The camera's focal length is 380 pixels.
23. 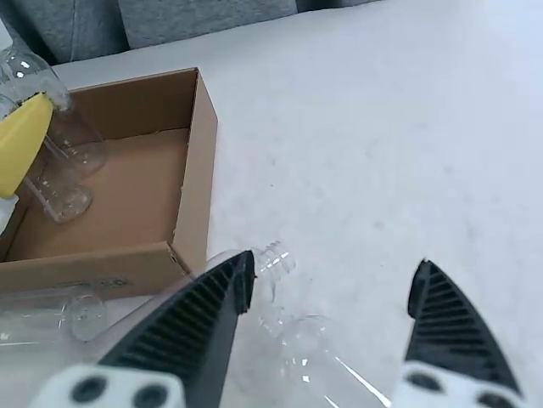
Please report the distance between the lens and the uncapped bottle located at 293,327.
~21.1 cm
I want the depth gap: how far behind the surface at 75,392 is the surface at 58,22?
~33.4 cm
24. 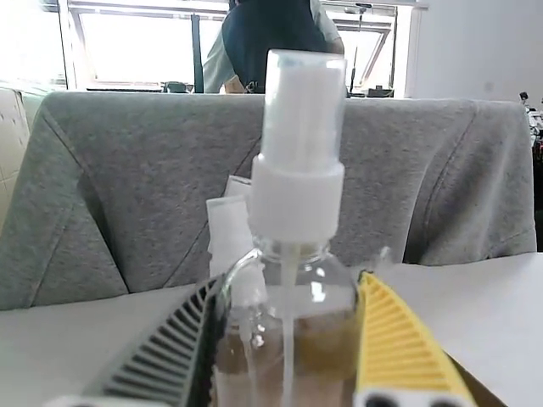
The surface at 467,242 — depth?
~41.3 cm
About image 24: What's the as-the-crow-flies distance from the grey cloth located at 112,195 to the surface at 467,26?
~247.8 cm
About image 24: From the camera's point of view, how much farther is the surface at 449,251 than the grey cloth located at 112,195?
~6.7 cm
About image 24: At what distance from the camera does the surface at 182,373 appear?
~8.1 cm
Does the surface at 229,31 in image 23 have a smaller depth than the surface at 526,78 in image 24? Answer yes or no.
Yes
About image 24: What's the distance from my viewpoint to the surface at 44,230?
~32.9 cm
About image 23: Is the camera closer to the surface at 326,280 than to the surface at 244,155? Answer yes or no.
Yes
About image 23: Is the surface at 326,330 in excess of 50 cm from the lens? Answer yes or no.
No
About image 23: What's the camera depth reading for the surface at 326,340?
~20.4 cm
